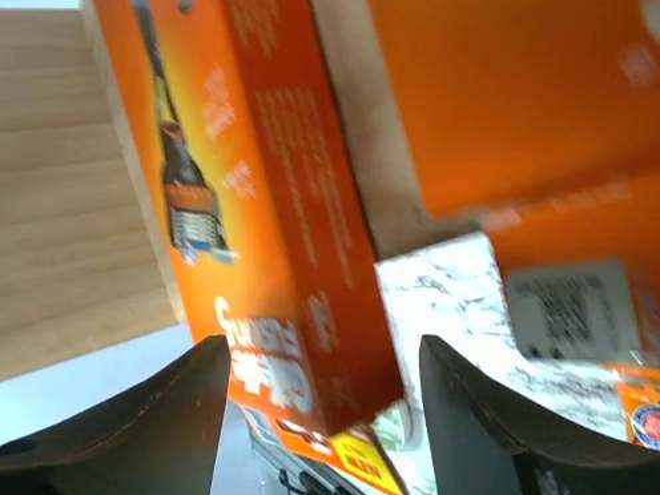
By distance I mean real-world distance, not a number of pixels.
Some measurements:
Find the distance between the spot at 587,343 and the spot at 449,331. 14.1 inches
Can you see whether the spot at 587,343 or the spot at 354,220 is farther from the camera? the spot at 354,220
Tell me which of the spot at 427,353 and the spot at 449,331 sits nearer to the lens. the spot at 427,353
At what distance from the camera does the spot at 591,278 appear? 3.3 inches
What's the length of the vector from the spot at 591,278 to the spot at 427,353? 2.2 inches
